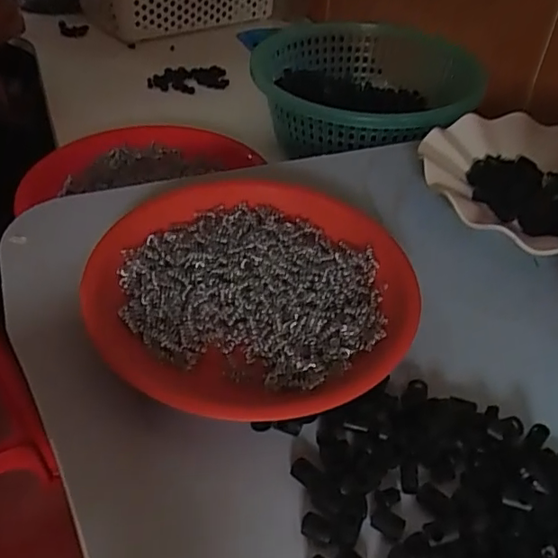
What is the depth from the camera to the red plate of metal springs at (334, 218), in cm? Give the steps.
Edge pixels: (79, 301), (422, 301)
Physical span parallel to the image plane ≈ 20.7 cm
Span in pixels = 422 - 79 = 343 px
Focal length ≈ 580 px
Distance from the camera = focal length · physical span / span in pixels = 580 · 20.7 / 343 = 35.0 cm
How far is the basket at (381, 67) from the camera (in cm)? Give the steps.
Edge pixels: (264, 95), (479, 61)
Physical span parallel to the image plane ≈ 23.1 cm
Span in pixels = √((479 - 264)² + (95 - 61)²) = 218 px
Distance from the camera = focal length · physical span / span in pixels = 580 · 23.1 / 218 = 61.5 cm
